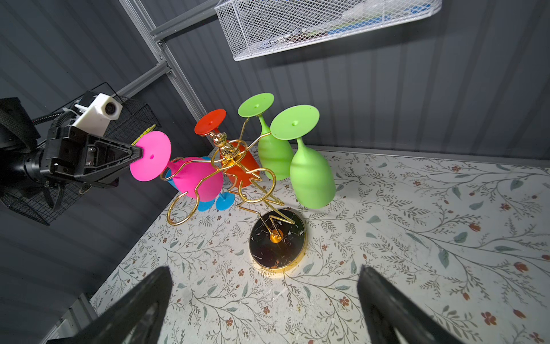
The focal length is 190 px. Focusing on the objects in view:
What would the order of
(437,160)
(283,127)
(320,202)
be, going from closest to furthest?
(283,127)
(320,202)
(437,160)

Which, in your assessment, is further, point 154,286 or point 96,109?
point 96,109

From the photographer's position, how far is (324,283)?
40.9cm

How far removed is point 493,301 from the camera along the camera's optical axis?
1.013 ft

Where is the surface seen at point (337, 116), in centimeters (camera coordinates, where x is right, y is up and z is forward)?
(22.8, 14.9, 60.0)

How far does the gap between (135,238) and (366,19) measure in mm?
948

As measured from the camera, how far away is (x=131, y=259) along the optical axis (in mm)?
660

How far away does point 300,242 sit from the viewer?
46.7cm

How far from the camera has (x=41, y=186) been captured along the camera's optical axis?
0.303 meters

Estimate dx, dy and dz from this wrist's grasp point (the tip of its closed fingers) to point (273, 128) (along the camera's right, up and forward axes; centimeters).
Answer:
(1.4, 10.8, 20.6)

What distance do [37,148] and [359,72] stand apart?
644mm

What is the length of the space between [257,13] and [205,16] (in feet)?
0.827

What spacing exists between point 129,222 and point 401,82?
965 mm

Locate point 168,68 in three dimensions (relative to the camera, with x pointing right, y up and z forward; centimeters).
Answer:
(-38.2, 37.0, 76.5)

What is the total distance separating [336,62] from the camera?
1.615ft

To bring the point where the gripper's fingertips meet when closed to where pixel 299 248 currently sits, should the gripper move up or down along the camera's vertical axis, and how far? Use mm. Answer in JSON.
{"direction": "down", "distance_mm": 129}

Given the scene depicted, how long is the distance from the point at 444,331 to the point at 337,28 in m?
0.413

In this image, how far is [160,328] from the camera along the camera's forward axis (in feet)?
0.268

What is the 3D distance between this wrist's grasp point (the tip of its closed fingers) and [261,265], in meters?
0.407

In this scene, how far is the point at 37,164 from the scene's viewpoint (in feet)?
0.901

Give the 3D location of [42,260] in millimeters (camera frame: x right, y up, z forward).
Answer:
(-645, -252, 558)

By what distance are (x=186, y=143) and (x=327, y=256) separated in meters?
0.739

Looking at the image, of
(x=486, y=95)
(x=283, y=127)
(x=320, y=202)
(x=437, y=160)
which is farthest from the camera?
(x=437, y=160)

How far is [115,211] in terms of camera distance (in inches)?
27.21

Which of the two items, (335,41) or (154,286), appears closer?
(154,286)

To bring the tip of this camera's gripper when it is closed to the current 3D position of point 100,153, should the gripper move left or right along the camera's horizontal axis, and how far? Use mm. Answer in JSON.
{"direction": "left", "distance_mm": 251}

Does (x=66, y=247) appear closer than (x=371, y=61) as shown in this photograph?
No
